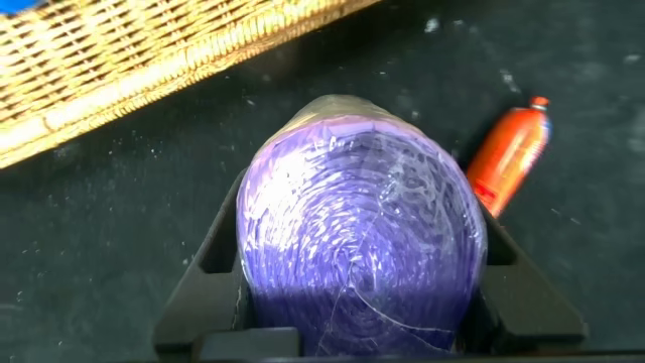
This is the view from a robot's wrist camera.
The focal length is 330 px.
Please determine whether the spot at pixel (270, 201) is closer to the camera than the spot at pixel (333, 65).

Yes.

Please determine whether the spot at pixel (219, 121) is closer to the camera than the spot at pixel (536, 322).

No.

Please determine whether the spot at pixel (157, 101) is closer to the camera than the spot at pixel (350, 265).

No.

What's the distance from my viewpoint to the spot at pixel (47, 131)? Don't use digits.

Thirteen centimetres.

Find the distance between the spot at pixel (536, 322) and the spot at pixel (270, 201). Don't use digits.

Six centimetres.

